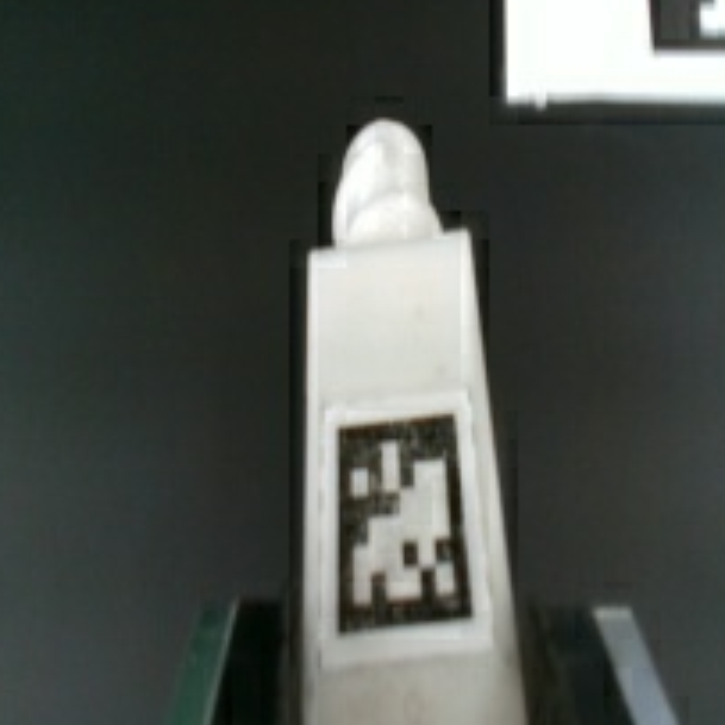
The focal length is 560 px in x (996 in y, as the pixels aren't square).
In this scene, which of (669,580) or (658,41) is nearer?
(669,580)

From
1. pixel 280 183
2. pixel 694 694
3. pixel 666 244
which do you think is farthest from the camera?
pixel 280 183

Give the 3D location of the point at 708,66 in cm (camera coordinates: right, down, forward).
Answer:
(12.5, -6.0, 19.9)

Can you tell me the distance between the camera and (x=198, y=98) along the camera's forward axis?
223 millimetres

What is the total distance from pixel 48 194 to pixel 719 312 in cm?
24.1

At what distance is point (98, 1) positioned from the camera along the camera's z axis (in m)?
0.239

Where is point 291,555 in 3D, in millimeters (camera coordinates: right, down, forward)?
(-23, 34, 179)

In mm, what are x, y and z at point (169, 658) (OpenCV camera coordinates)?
(-59, 51, 177)

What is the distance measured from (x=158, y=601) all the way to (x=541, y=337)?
13.2 centimetres

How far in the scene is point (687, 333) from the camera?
17.9 centimetres

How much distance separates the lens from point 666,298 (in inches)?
7.18

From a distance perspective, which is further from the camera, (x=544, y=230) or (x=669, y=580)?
(x=544, y=230)

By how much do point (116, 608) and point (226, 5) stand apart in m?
0.137

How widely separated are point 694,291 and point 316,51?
0.472 feet

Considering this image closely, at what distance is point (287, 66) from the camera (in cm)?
22.1

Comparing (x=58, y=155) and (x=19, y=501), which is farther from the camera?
(x=58, y=155)

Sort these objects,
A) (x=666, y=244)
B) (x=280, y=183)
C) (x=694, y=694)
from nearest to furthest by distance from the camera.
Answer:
(x=694, y=694) < (x=666, y=244) < (x=280, y=183)

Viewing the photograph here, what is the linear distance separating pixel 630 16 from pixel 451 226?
3.27 inches

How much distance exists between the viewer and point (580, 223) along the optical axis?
0.192m

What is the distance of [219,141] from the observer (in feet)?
0.712

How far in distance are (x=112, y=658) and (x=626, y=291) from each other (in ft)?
0.583

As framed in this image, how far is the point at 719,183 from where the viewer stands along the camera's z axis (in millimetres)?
189

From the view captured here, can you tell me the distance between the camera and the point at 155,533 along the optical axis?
18.7 cm
